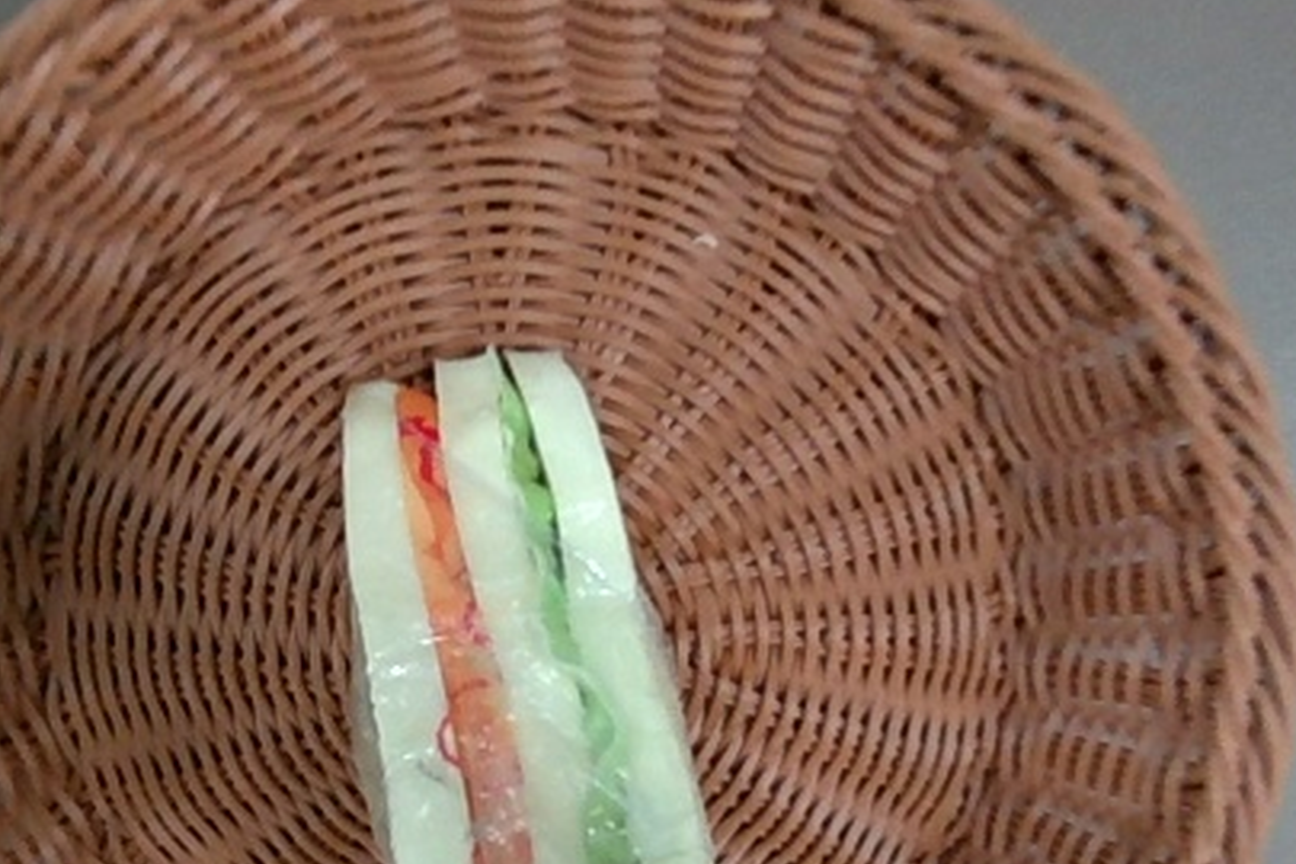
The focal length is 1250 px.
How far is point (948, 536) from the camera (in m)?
0.265
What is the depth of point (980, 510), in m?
0.265
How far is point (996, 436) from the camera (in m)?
0.263
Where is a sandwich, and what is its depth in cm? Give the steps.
Position in the image: (529, 776)
Opposite edges: (383, 825), (692, 768)
Size in the image = √((692 - 383)² + (825 - 768)²) = 314 px
Real size ≈ 5.0 cm
Distance from the camera = focal length · real size / size in the image = 1250 · 5.0 / 314 = 19.9 cm
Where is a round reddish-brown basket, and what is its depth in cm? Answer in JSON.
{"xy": [644, 116], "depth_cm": 25.3}
